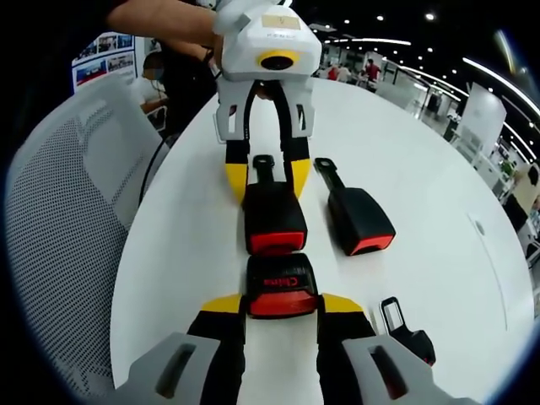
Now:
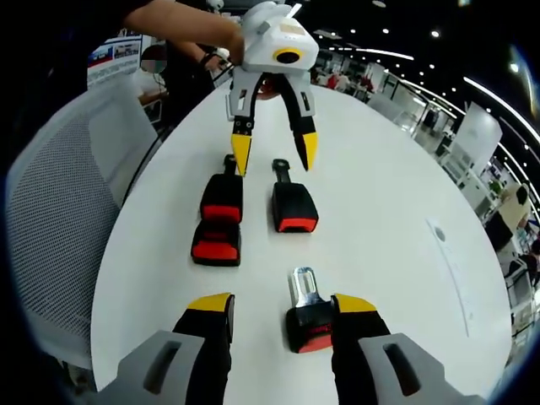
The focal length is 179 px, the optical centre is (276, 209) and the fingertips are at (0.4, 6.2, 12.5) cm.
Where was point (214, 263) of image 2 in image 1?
[285, 316]
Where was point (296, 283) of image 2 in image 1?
[382, 317]
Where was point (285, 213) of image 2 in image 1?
[359, 231]
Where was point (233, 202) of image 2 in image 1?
[289, 225]
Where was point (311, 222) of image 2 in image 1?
[388, 239]
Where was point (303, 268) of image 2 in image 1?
[388, 299]
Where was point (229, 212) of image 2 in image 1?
[287, 239]
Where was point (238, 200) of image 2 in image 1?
[297, 221]
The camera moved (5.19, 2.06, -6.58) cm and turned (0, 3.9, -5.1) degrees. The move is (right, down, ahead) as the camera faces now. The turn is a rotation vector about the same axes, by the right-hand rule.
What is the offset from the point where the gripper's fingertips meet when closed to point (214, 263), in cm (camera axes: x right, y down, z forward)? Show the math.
Same point in image 1: (285, 316)
Lens distortion: too large to triangulate
Estimated depth ≈ 17.8 cm
Right of the camera ≈ -6.6 cm
Down from the camera ≈ 5.8 cm
From the fingertips = (right, down, depth) - fingertips = (-6.6, 5.8, 17.8) - (0.4, 6.2, 12.5) = (-7.0, -0.4, 5.3) cm
Between the fingers? no
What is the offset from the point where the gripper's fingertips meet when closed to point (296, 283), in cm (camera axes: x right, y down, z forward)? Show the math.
Same point in image 1: (382, 317)
Lens distortion: too large to triangulate
Estimated depth ≈ 19.1 cm
Right of the camera ≈ 2.3 cm
Down from the camera ≈ 8.4 cm
From the fingertips = (right, down, depth) - fingertips = (2.3, 8.4, 19.1) - (0.4, 6.2, 12.5) = (1.9, 2.2, 6.6) cm
Between the fingers? no
